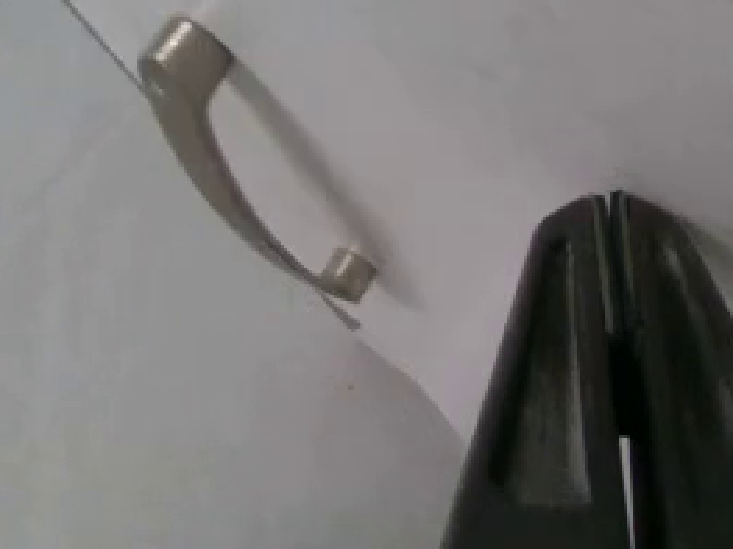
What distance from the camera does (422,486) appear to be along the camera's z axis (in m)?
0.832

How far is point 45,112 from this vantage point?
113.0 cm

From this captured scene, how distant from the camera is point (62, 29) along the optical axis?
117.3 centimetres

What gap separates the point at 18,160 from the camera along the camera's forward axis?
1.111 metres
